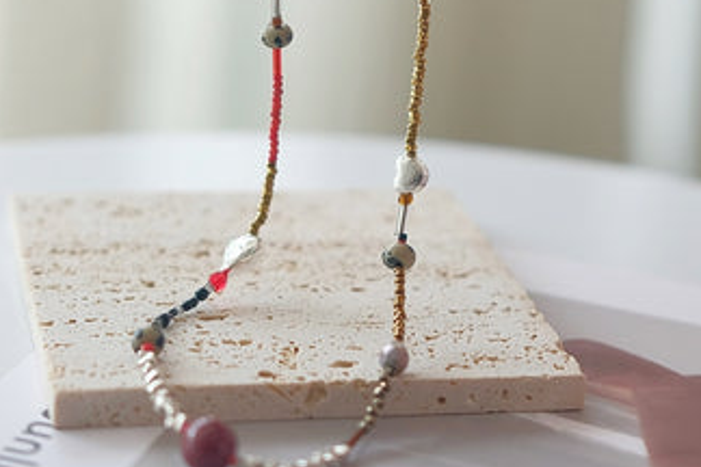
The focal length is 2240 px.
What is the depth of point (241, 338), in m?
0.51
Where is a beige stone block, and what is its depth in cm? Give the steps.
Pixel: (278, 308)
Opposite edges: (27, 286), (554, 334)
Span in pixels = √((554 - 27)² + (334 - 286)²) = 529 px
Actual span ≈ 12.5 cm
Distance from the camera = focal length · actual span / span in pixels = 2240 · 12.5 / 529 = 52.9 cm
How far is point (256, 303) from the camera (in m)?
0.53
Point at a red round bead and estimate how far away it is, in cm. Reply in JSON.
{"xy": [208, 446], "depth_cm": 45.8}
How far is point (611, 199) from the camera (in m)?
0.67
